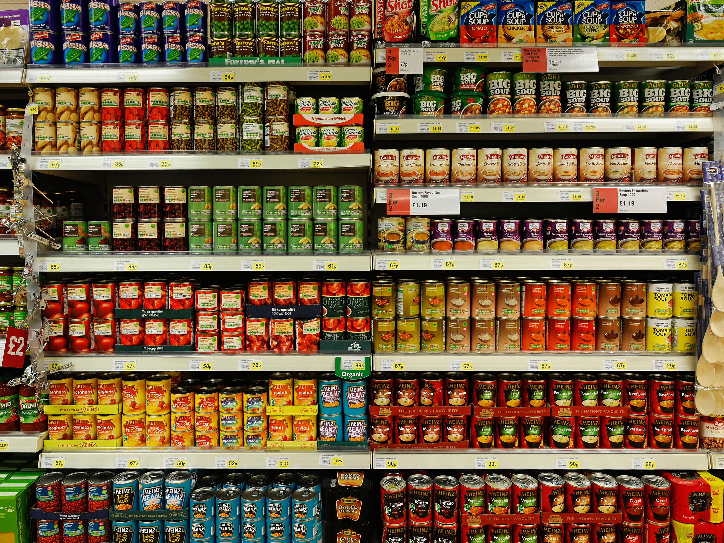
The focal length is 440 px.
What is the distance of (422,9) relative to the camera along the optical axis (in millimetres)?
2065

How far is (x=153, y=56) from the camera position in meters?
2.05

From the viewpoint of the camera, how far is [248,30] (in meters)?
2.03

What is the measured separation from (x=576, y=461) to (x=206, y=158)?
2.20 metres

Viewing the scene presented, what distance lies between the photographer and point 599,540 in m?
1.99

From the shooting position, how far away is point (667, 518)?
6.56 feet

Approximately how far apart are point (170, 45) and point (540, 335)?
2202 mm

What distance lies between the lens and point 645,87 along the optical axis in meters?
2.10

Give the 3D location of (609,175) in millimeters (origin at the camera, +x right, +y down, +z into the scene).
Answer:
(1153, -449, 2094)

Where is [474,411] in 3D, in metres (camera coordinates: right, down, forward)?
(0.52, 0.65, 2.08)

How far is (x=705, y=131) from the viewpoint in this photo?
6.98 feet

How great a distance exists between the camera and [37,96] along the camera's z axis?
1999 millimetres

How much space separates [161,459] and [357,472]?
912mm

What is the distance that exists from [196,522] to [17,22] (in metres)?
2.50

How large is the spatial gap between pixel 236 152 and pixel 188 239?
0.46 m

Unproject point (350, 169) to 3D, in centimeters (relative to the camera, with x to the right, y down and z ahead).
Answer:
(-6, -56, 243)

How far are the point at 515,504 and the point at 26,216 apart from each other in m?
2.56

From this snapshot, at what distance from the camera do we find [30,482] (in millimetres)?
2016
